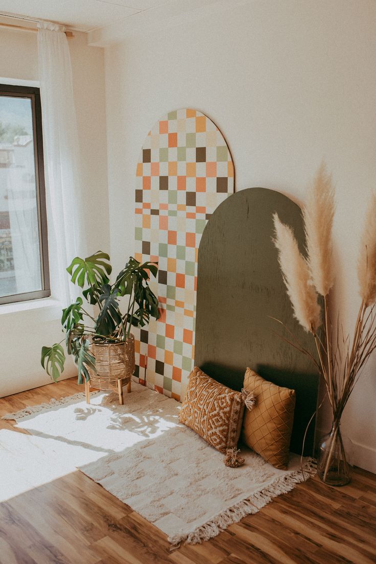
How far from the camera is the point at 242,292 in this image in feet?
9.98

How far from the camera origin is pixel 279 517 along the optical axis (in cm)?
239

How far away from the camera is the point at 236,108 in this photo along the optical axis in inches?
119

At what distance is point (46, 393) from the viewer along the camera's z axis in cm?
380

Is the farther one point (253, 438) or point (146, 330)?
point (146, 330)

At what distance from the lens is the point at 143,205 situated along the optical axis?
368cm

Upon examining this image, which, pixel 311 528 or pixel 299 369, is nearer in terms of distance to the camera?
pixel 311 528

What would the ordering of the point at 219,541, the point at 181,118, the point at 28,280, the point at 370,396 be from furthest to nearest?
the point at 28,280
the point at 181,118
the point at 370,396
the point at 219,541

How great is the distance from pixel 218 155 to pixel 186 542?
201 cm

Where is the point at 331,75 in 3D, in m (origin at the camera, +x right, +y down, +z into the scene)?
(0.68, -0.98, 2.57)

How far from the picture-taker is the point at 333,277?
2467 mm

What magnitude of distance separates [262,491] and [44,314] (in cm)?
202

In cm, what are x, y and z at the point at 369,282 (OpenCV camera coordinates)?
(78, 0, 233)

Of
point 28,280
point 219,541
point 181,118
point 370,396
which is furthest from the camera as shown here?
point 28,280

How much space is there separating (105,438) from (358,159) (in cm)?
201

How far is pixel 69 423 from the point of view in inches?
129

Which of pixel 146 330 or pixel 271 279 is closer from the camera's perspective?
pixel 271 279

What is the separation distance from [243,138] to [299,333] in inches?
43.7

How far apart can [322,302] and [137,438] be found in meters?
1.29

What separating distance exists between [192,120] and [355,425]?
1942 millimetres

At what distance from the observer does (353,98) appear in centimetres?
251

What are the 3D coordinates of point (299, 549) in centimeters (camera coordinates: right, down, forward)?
(45, 108, 219)

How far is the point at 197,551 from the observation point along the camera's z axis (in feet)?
7.18
